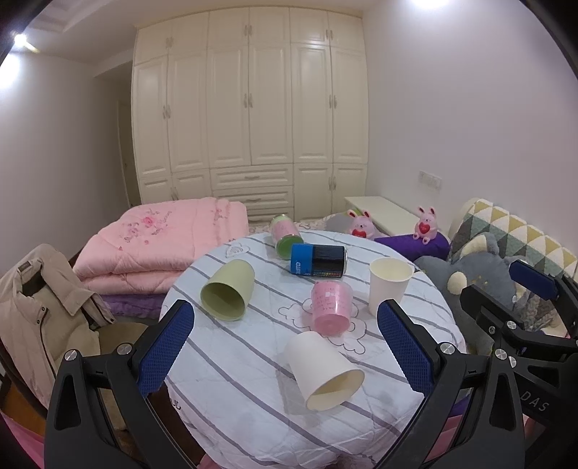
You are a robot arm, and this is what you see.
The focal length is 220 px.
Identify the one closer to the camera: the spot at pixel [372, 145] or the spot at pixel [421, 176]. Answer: the spot at pixel [421, 176]
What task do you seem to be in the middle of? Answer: Possibly picking up or arranging cups
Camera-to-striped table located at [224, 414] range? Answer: 0.6 ft
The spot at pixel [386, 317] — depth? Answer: 0.3 ft
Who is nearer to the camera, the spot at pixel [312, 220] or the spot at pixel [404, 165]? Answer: the spot at pixel [404, 165]
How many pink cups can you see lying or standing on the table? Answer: Two
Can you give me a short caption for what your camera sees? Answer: Cups on a striped round table in a bedroom
